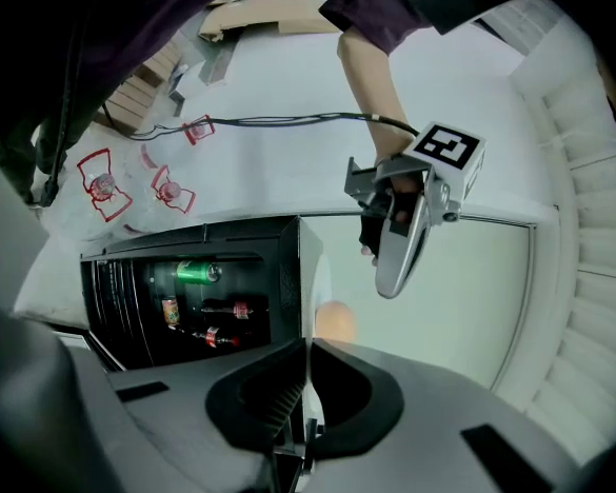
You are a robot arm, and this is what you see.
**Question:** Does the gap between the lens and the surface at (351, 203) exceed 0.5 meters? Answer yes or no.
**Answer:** yes

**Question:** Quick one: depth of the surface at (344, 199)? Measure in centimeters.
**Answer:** 67.6 centimeters

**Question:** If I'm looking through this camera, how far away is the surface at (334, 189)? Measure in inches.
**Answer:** 25.7 inches

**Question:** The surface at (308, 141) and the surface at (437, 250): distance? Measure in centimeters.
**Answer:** 84.8 centimeters

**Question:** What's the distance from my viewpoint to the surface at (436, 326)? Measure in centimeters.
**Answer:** 72.1 centimeters

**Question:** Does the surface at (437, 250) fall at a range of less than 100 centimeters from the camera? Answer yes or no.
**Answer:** yes

